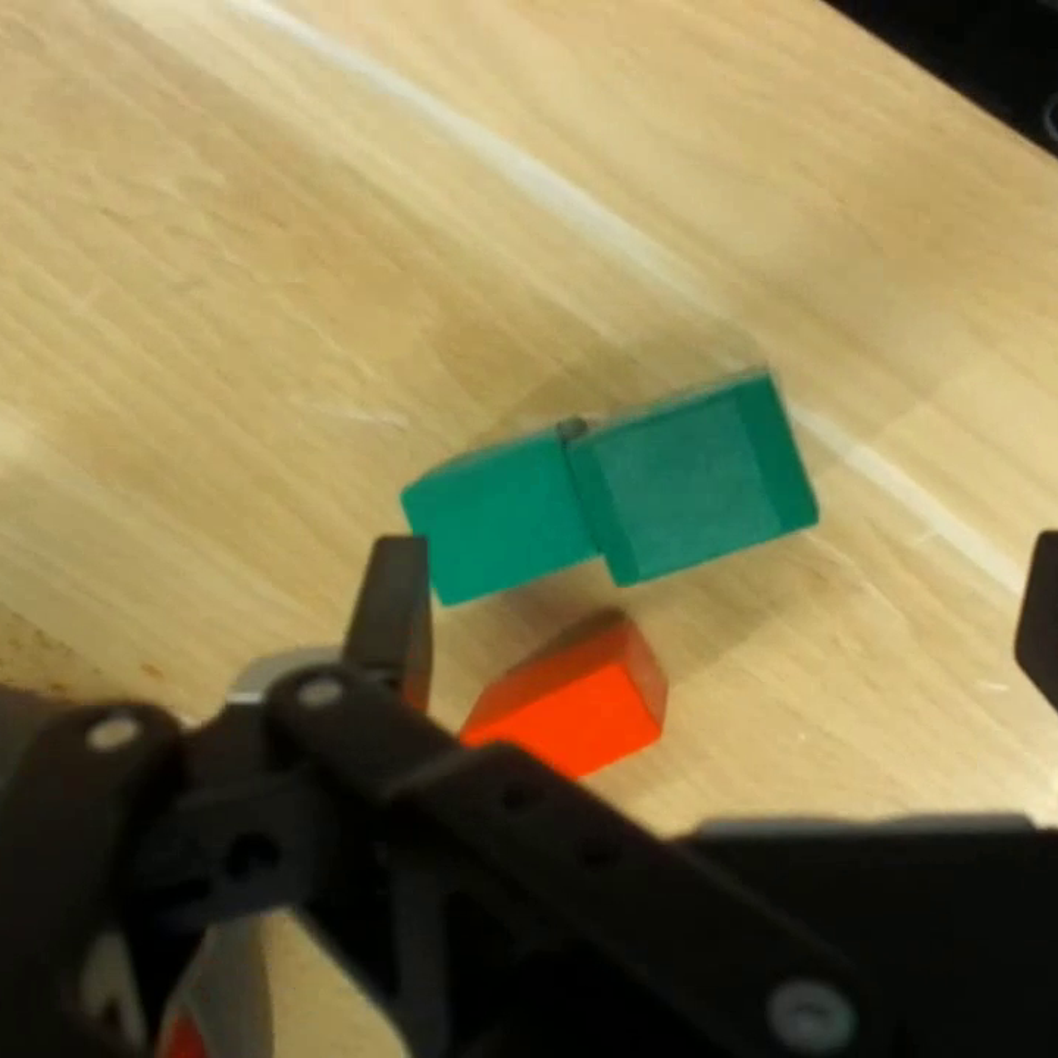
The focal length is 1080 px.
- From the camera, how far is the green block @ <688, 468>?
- approx. 181 millimetres
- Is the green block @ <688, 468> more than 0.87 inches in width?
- yep
